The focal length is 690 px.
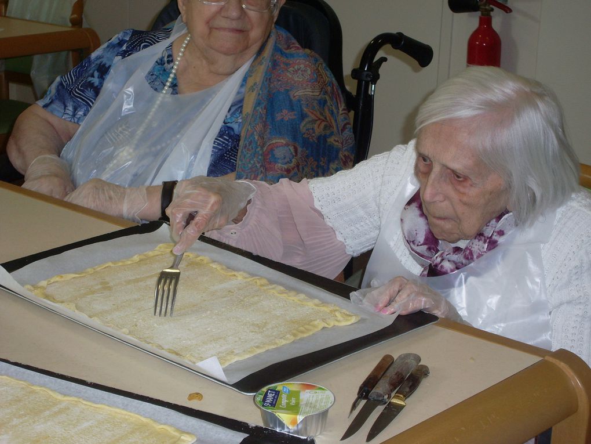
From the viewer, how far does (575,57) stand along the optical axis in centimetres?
261

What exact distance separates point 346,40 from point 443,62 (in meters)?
0.59

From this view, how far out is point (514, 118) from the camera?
1162 millimetres

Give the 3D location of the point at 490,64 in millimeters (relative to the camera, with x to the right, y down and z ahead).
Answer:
(775, -626, 2762)

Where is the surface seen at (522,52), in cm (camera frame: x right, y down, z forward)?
(90, -67, 275)

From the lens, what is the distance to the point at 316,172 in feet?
6.35

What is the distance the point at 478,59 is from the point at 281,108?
1.20 metres

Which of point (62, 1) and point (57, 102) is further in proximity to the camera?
point (62, 1)

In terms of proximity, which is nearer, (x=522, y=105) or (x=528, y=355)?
(x=528, y=355)

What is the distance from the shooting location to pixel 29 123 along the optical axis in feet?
6.82

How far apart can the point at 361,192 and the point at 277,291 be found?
1.60 feet

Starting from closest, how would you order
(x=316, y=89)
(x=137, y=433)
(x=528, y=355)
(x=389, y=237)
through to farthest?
(x=137, y=433) < (x=528, y=355) < (x=389, y=237) < (x=316, y=89)

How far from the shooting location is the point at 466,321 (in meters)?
1.28

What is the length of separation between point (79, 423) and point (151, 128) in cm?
138

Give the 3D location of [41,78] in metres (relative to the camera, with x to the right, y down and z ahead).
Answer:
(-1.19, -0.68, 3.27)

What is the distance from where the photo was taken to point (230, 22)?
1942 millimetres

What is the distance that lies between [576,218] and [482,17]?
1730mm

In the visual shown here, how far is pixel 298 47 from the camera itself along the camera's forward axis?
204 cm

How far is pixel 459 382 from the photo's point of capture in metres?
0.86

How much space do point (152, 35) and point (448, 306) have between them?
1.39 metres

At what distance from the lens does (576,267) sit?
1185 mm

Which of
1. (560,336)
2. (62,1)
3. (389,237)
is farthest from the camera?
(62,1)

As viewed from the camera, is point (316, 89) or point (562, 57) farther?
point (562, 57)
